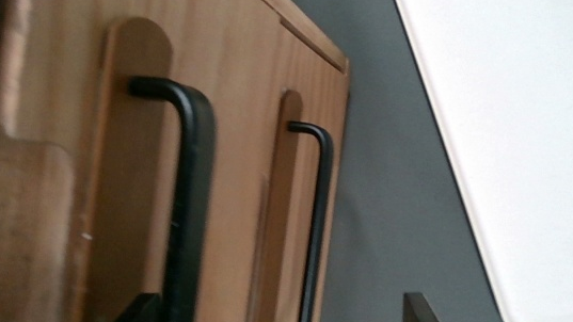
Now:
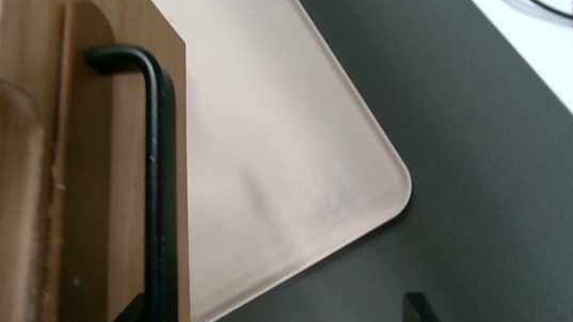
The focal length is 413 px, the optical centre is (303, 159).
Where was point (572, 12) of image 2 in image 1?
out of view
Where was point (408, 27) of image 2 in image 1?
out of view
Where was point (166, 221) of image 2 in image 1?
moved
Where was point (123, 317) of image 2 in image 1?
on the gripper
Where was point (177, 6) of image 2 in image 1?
out of view
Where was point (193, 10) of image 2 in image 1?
out of view
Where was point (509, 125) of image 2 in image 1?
out of view
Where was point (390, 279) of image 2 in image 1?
out of view
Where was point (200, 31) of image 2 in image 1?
out of view
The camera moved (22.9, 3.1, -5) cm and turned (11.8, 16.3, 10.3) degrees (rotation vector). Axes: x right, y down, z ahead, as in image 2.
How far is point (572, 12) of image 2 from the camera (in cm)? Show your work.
Same point in image 1: out of view, so can't triangulate
Estimated depth ~ 41.2 cm
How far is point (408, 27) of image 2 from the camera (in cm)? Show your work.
Same point in image 1: out of view, so can't triangulate
Estimated depth ~ 42.4 cm
